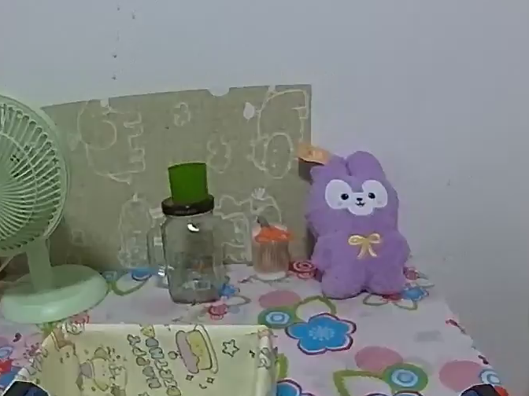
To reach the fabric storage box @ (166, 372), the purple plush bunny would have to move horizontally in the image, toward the left.
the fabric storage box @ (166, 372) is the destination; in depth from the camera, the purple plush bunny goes closer
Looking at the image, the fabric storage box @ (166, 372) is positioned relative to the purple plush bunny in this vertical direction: down.
